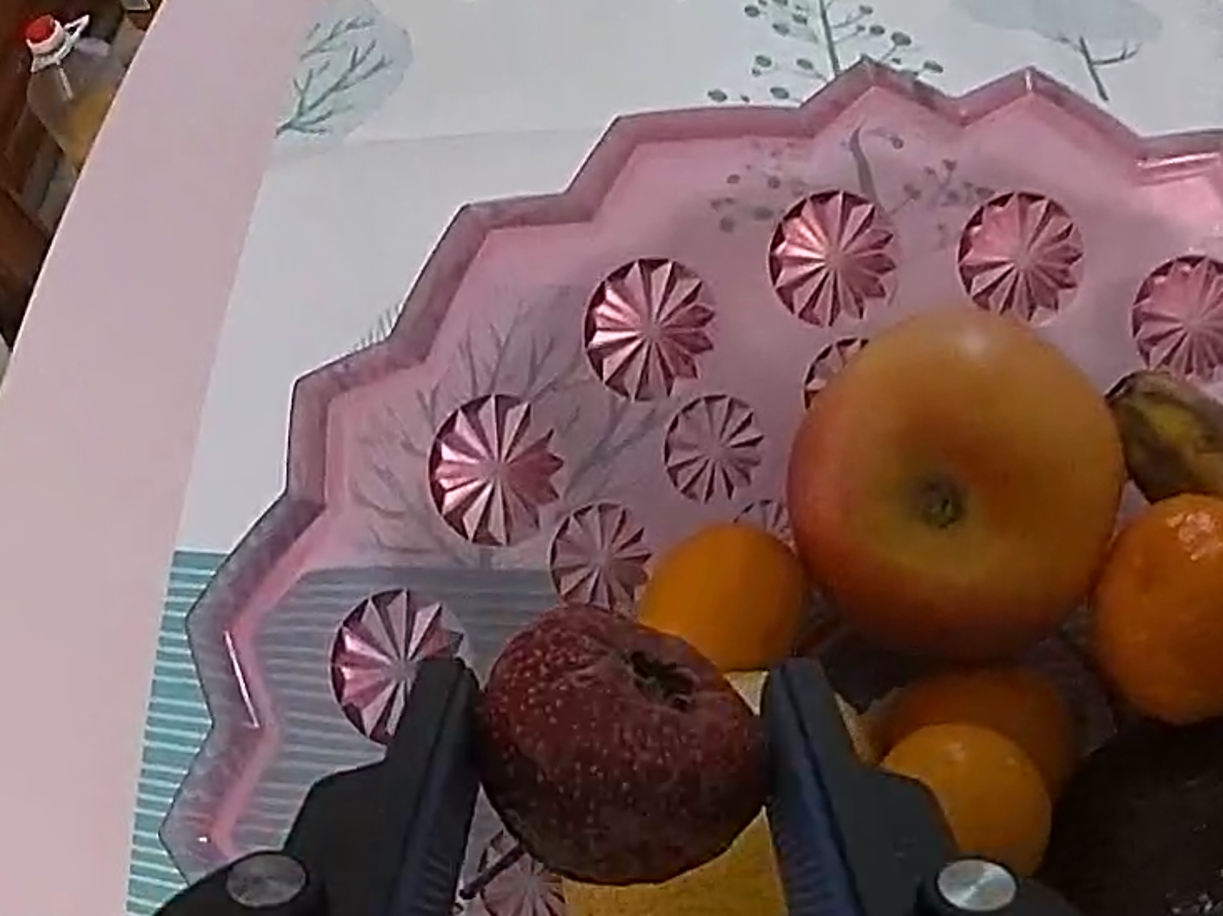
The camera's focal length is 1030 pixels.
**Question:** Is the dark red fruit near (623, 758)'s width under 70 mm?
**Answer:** Yes

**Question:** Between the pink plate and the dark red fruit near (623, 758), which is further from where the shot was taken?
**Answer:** The pink plate

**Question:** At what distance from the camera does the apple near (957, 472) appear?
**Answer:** 169 mm

